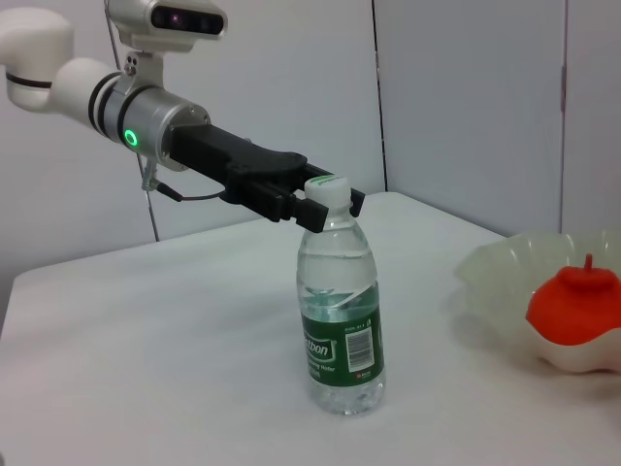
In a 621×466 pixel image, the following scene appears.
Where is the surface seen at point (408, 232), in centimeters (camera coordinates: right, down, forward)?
(12.8, -0.3, 81.8)

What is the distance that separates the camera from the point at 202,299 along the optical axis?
2.230 feet

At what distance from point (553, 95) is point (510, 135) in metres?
0.09

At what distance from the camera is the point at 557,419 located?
0.42m

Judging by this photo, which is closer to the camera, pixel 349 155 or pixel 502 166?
pixel 502 166

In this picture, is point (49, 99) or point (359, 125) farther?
point (359, 125)

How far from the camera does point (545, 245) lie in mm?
596

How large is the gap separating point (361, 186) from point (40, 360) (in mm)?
600

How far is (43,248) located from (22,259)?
3.1cm

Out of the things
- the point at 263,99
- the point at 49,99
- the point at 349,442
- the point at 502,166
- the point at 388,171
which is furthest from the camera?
the point at 388,171

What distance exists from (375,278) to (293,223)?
0.49m

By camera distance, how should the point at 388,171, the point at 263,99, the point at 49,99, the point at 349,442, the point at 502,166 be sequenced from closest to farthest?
the point at 349,442 < the point at 49,99 < the point at 502,166 < the point at 263,99 < the point at 388,171

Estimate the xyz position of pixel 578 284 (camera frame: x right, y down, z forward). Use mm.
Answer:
(207, 40, 468)

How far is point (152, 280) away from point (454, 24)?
1.670 ft

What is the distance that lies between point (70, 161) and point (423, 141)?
1.683ft

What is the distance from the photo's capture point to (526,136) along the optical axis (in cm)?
69.6

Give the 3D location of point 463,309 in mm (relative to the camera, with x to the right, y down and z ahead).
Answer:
(147, 75, 591)

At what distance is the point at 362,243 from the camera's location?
0.42m

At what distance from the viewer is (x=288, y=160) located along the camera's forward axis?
42.8 centimetres

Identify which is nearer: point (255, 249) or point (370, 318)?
point (370, 318)

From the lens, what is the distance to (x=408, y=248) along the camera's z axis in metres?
0.76

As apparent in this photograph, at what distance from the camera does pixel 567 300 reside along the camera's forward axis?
47.0cm

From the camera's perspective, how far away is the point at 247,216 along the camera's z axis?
0.95 m
